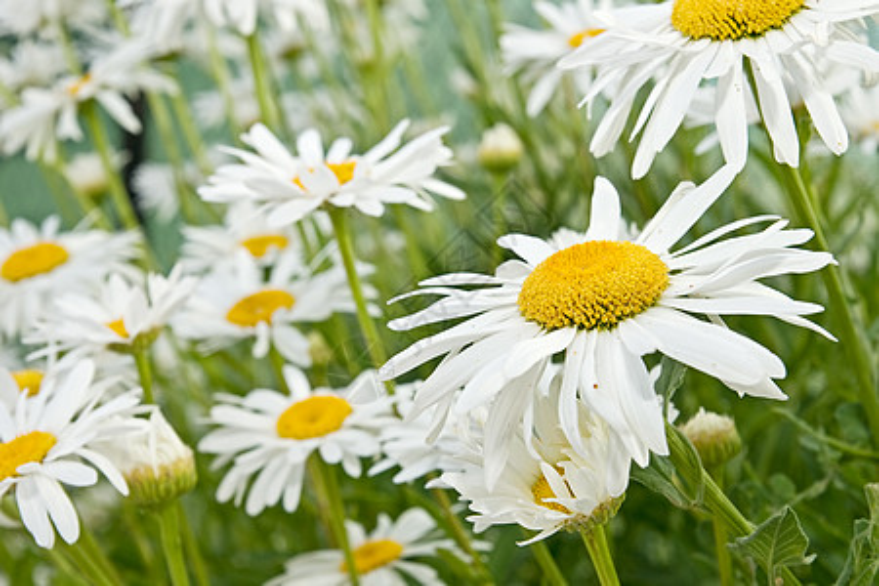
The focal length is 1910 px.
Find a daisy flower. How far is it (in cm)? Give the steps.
Position in the image: (608, 317)
Opposite edges: (385, 376), (831, 258)
Apparent span = sqrt((831 - 385)^2 + (376 - 258)^2) = 461 px
True span: about 7.5 cm
Depth = focal length * true span / apparent span = 1910 * 7.5 / 461 = 31.1 cm
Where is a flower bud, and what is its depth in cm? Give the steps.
Position in the image: (155, 461)
Opposite edges: (137, 430), (174, 497)
Apparent span = sqrt((174 - 137)^2 + (497 - 430)^2) = 77 px
True span: about 1.5 cm
Depth = focal length * true span / apparent span = 1910 * 1.5 / 77 = 37.2 cm
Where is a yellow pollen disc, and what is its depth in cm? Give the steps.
Position in the image: (592, 286)
Opposite edges: (518, 301), (667, 270)
Apparent span = sqrt((667 - 518)^2 + (301 - 270)^2) = 152 px
True span: about 2.5 cm
Depth = focal length * true span / apparent span = 1910 * 2.5 / 152 = 31.4 cm
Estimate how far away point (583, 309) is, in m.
0.31
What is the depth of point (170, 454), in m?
0.39
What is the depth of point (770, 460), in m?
0.49
